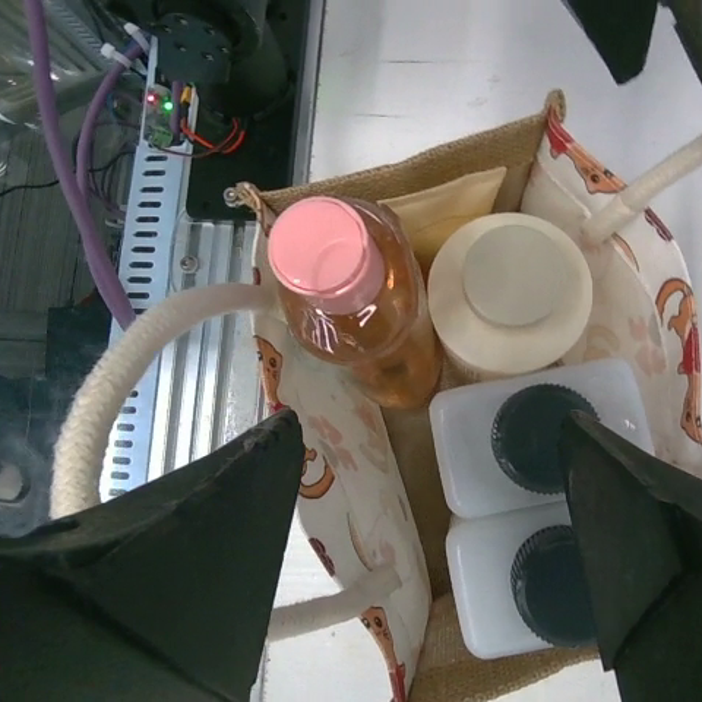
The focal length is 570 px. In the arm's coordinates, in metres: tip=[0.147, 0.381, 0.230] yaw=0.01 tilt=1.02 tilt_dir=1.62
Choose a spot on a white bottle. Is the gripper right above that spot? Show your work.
White bottle: at (511, 285)
Spot straight below the gripper: (441, 425)
Gap right in the picture ≈ 0.026 m
Gap up in the picture ≈ 0.052 m
Picture right, in the arm's axes = (cos(yaw), sin(yaw)) = (cos(0.01), sin(0.01)) = (1.000, 0.010)
Picture up, in the arm's axes = (-sin(yaw), cos(yaw)) = (-0.010, 1.000)
Move = gap right × picture right + gap up × picture up = 0.026 × (1.000, 0.010) + 0.052 × (-0.010, 1.000) = (0.025, 0.052) m
New position = tip + move = (0.147, 0.381) + (0.025, 0.052) = (0.172, 0.433) m
Distance to move = √(0.025² + 0.052²) = 0.058 m
Lined up (within 0.02 m)? 0.058 ≥ 0.02, so no
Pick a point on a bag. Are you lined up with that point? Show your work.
Bag: at (370, 505)
Spot straight below the gripper: (441, 425)
Gap right in the picture ≈ -0.034 m
Gap up in the picture ≈ -0.034 m
Picture right, in the arm's axes = (cos(yaw), sin(yaw)) = (cos(0.01), sin(0.01)) = (1.000, 0.010)
Picture up, in the arm's axes = (-sin(yaw), cos(yaw)) = (-0.010, 1.000)
Move = gap right × picture right + gap up × picture up = -0.034 × (1.000, 0.010) + (-0.034) × (-0.010, 1.000) = (-0.034, -0.034) m
New position = tip + move = (0.147, 0.381) + (-0.034, -0.034) = (0.113, 0.347) m
Distance to move = √((-0.034)² + (-0.034)²) = 0.048 m
Lined up (within 0.02 m)? 0.048 ≥ 0.02, so no
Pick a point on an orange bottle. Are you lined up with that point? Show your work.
Orange bottle: at (341, 259)
Spot straight below the gripper: (441, 425)
Gap right in the picture ≈ -0.027 m
Gap up in the picture ≈ 0.048 m
Picture right, in the arm's axes = (cos(yaw), sin(yaw)) = (cos(0.01), sin(0.01)) = (1.000, 0.010)
Picture up, in the arm's axes = (-sin(yaw), cos(yaw)) = (-0.010, 1.000)
Move = gap right × picture right + gap up × picture up = -0.027 × (1.000, 0.010) + 0.048 × (-0.010, 1.000) = (-0.027, 0.048) m
New position = tip + move = (0.147, 0.381) + (-0.027, 0.048) = (0.120, 0.429) m
Distance to move = √((-0.027)² + 0.048²) = 0.055 m
Lined up (within 0.02 m)? 0.055 ≥ 0.02, so no
